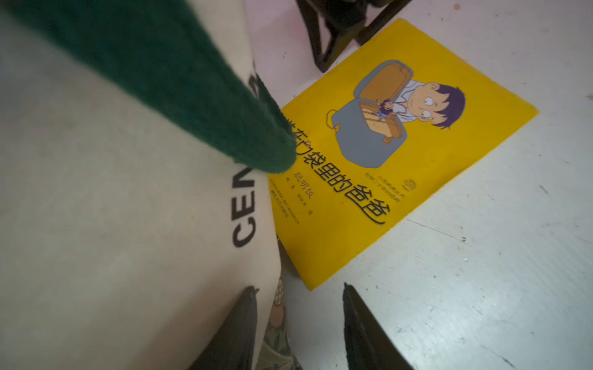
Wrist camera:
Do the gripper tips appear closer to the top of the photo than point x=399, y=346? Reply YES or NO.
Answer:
YES
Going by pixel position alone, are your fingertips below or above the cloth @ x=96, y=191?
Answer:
below
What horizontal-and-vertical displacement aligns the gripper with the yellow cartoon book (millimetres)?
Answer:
90 mm to the right, 23 mm up
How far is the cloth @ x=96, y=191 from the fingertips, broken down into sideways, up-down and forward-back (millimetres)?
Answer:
49 mm to the left, 63 mm up, 18 mm back
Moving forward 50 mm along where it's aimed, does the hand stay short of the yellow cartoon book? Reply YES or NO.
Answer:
YES
